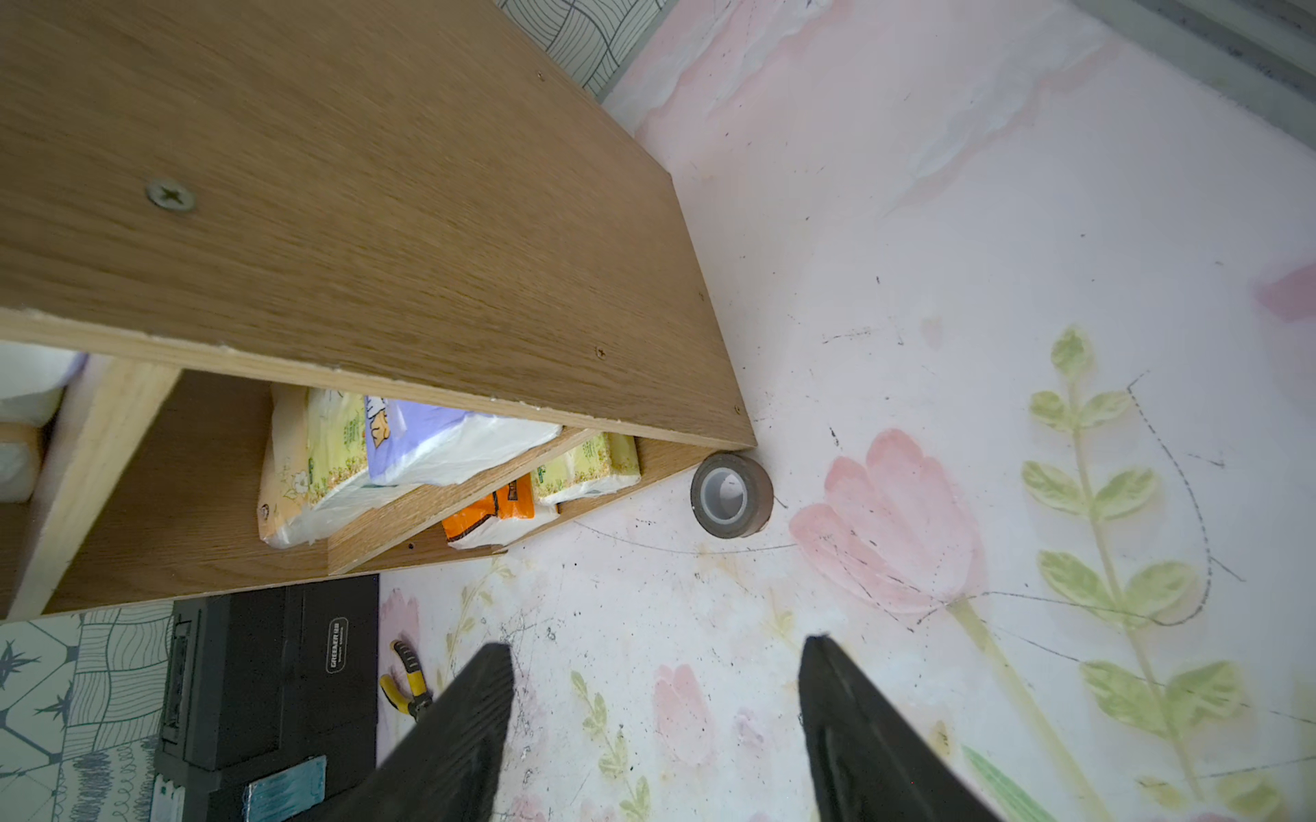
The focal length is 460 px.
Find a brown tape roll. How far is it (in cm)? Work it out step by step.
Position in the image: (728, 486)
Edge pixels: (691, 499), (771, 490)
Span in pixels = √((771 - 691)² + (499 - 490)²) = 81 px
Physical span ≈ 5.9 cm
Depth = focal length × physical span / span in pixels = 460 × 5.9 / 81 = 33.5 cm
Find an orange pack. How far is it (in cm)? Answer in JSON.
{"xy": [509, 503], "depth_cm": 39.9}
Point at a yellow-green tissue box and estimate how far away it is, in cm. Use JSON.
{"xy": [596, 469], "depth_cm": 35.9}
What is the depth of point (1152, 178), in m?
0.24
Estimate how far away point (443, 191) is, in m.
0.18
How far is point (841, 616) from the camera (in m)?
0.30
